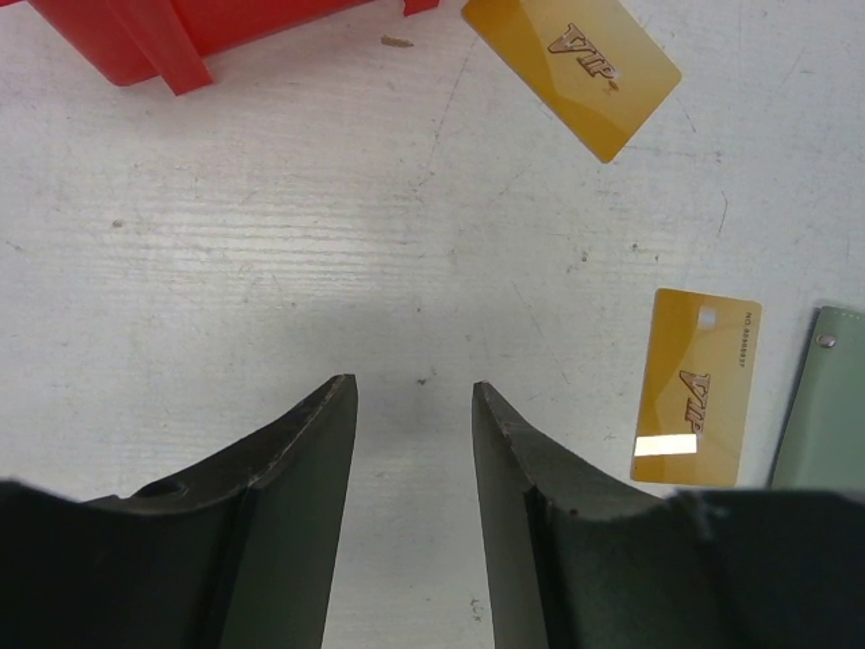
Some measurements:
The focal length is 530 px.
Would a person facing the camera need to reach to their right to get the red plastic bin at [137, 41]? yes
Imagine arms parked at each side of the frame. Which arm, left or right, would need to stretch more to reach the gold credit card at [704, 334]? left
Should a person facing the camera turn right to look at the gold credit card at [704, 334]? no
